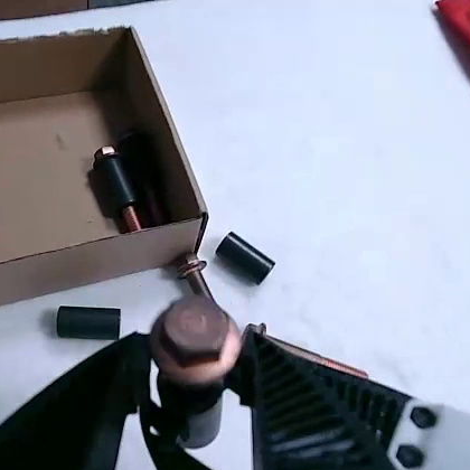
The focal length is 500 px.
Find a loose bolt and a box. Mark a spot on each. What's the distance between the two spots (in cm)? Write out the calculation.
Loose bolt: pixel (191, 269), depth ≈ 30.2 cm
Box: pixel (43, 280), depth ≈ 28.1 cm
Offset across the image ≈ 8.4 cm
Depth offset = 30.2 - 28.1 = 2.1 cm
Straight-line distance = √(offset across the image² + depth offset²) = √(8.4² + 2.1²) = 8.7 cm
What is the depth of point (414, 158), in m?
0.377
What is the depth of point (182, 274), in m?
0.305
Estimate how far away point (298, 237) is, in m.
0.335
